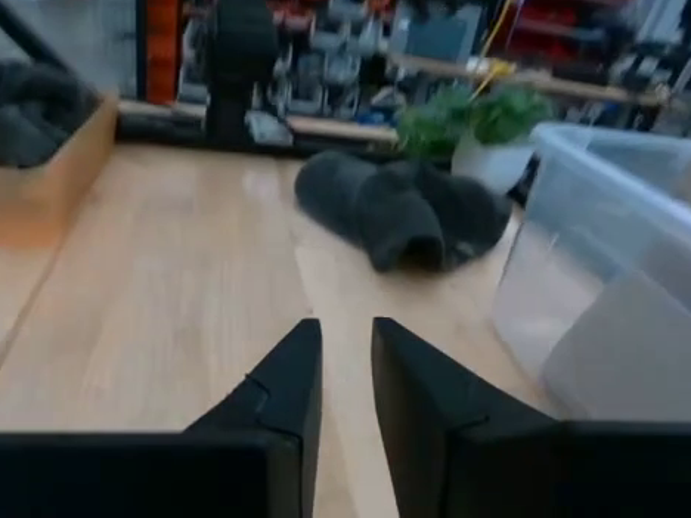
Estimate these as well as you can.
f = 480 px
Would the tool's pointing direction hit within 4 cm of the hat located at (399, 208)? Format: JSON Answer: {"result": false}
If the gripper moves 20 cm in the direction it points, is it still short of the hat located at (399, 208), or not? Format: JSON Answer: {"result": true}
